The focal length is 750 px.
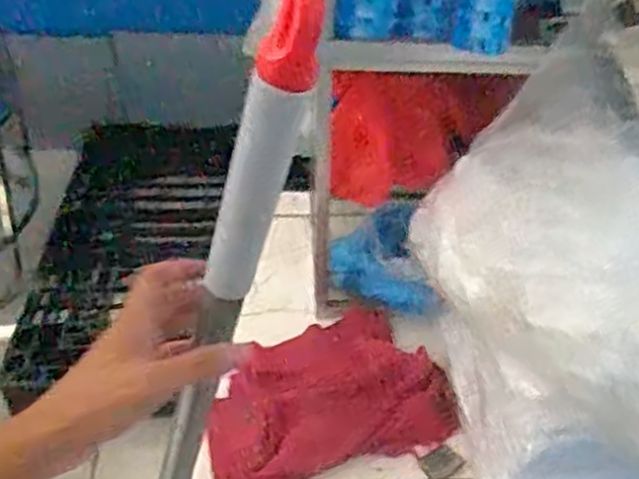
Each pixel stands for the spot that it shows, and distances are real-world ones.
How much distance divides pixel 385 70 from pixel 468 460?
0.370 meters

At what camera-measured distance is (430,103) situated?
697 mm

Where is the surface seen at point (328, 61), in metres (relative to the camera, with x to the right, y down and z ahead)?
(0.009, -0.155, 0.667)

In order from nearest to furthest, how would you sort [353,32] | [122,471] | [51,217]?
[353,32]
[122,471]
[51,217]

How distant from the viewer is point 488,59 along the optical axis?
2.133 feet

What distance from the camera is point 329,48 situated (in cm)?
65.4

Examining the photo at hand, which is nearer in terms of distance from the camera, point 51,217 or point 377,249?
point 377,249

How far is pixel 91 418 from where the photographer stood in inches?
16.91

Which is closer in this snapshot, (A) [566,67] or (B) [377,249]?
(A) [566,67]

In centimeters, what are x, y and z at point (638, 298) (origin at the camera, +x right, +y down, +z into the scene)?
(20.7, 3.8, 46.4)

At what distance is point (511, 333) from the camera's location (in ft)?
1.860

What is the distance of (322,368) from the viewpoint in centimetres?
77.5

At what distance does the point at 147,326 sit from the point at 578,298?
0.962 feet

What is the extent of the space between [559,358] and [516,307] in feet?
0.159

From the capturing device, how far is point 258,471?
689 millimetres

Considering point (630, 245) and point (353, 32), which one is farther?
point (353, 32)

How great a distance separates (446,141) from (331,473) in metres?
0.335

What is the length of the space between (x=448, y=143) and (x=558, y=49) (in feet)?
0.539

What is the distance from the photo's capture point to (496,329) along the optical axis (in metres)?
0.589

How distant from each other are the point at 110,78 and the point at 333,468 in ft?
5.415

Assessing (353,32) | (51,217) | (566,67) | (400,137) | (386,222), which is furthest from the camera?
(51,217)

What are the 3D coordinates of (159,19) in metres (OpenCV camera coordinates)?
(-0.390, -0.543, 1.945)

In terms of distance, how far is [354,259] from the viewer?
2.760ft
